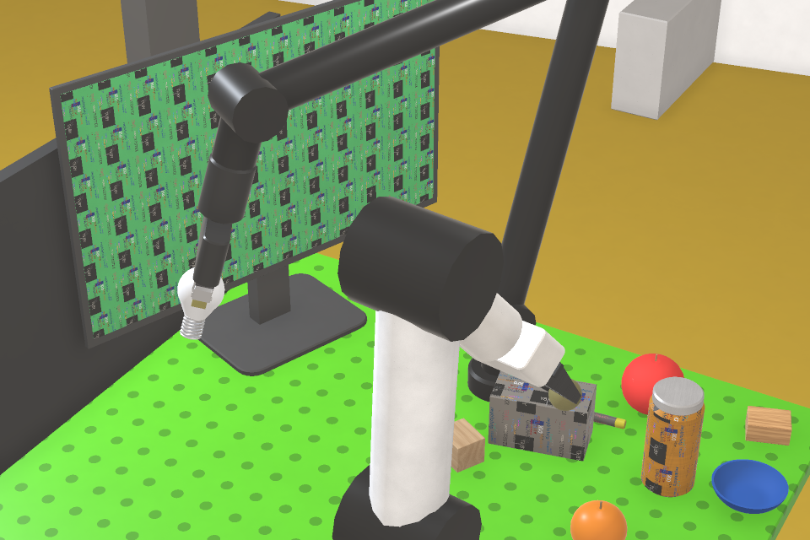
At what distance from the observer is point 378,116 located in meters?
2.08

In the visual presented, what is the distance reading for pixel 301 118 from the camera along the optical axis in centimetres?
198.6

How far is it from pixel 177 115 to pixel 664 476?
0.75 meters

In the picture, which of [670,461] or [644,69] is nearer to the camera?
[670,461]

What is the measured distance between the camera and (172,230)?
6.305 ft

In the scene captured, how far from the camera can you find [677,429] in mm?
1753

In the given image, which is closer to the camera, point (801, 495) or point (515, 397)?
point (515, 397)

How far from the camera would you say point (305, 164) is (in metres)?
2.03

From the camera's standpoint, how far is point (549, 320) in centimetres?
350.9

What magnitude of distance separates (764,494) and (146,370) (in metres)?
0.84

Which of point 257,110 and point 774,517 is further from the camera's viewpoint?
point 774,517

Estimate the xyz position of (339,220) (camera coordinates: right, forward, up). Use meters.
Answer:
(-0.094, 2.116, 0.071)

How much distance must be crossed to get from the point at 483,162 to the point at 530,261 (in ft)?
7.56

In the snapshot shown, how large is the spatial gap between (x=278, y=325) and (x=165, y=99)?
42.4 centimetres

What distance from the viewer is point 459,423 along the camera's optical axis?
6.162 ft

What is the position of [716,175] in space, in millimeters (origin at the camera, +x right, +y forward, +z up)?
(869, 4113, 265)

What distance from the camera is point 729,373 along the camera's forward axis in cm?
333.1

